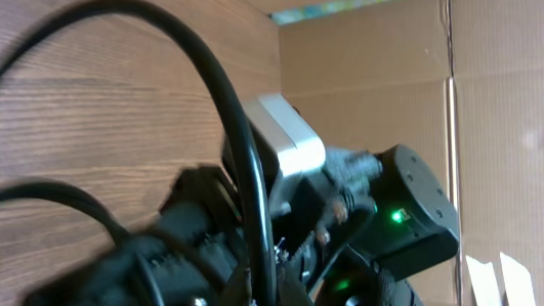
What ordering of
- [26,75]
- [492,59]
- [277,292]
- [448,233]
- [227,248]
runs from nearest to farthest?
[277,292] → [227,248] → [448,233] → [26,75] → [492,59]

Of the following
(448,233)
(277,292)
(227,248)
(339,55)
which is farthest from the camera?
(339,55)

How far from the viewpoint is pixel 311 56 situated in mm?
937

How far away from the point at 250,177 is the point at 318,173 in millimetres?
61

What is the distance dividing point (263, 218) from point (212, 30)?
67.4cm

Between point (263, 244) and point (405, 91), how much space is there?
2.778ft

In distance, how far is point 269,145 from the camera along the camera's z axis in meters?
0.129

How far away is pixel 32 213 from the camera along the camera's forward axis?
364mm

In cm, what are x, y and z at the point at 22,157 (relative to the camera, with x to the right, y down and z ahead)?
(-27.3, 0.4, 35.8)

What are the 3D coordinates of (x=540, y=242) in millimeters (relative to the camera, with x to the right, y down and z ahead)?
(588, 195, 726)

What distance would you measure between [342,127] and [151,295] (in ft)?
2.700

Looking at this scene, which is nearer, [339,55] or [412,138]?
[412,138]

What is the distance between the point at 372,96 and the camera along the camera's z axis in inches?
34.23

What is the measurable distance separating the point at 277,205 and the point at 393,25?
839 mm

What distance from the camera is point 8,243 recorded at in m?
0.342

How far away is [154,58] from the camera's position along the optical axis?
53.8cm

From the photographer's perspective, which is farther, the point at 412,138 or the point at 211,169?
the point at 412,138

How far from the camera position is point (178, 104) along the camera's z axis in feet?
1.920

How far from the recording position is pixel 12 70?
354mm

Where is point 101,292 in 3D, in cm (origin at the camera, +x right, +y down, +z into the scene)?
(-6.5, 5.3, 12.5)

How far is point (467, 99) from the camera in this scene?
30.54 inches

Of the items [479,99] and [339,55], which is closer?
[479,99]

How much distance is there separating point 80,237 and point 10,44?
235 millimetres
